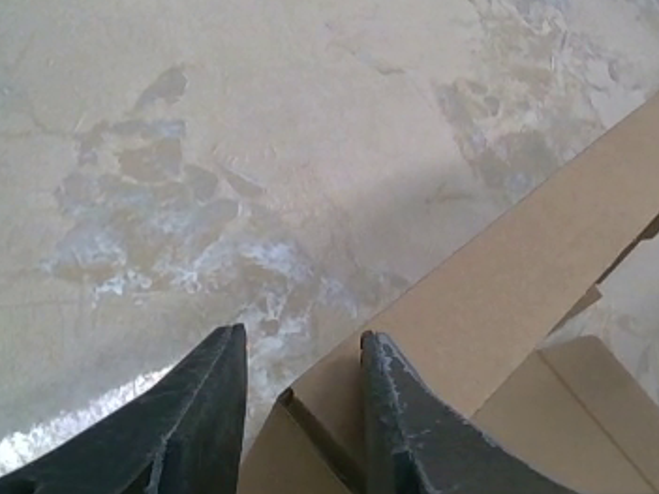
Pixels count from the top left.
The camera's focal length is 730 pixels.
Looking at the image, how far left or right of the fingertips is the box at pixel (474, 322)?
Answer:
Right 0.04m.
